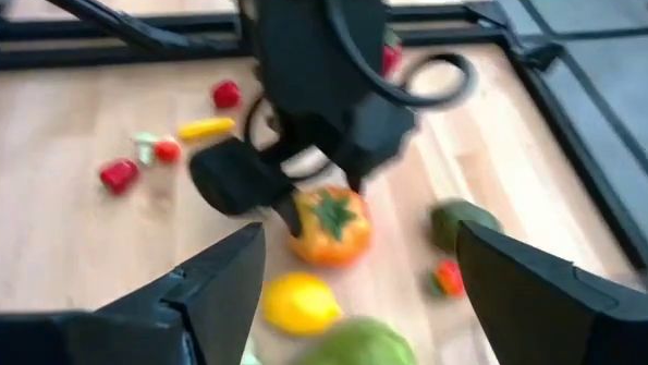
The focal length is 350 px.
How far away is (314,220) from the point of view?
318 millimetres

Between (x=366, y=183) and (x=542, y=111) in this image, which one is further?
(x=542, y=111)

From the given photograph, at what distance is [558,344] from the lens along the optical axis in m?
0.066

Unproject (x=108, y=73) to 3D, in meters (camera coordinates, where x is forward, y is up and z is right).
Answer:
(0.460, 0.144, -0.284)

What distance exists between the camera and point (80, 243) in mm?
344

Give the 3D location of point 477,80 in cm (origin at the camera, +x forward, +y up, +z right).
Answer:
(50.9, 14.8, 22.2)

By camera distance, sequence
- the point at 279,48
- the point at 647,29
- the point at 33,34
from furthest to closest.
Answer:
the point at 647,29
the point at 33,34
the point at 279,48

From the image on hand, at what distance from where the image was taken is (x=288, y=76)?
0.537 feet

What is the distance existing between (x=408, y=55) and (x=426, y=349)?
39.8 centimetres

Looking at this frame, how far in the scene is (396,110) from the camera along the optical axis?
222mm

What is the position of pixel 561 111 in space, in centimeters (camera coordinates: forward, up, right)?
(47.4, 9.6, 32.0)

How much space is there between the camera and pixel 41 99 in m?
0.430

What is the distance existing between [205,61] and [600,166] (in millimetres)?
530

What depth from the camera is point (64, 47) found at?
0.464 metres

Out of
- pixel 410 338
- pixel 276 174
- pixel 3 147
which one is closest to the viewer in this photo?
pixel 276 174

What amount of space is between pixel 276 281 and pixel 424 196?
198 mm

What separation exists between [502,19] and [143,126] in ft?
1.767

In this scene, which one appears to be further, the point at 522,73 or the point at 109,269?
the point at 522,73

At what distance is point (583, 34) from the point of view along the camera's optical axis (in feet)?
6.728

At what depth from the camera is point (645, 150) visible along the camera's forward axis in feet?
5.359

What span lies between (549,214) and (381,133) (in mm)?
300

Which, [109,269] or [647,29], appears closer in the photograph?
[109,269]

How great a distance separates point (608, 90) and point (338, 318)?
7.189ft
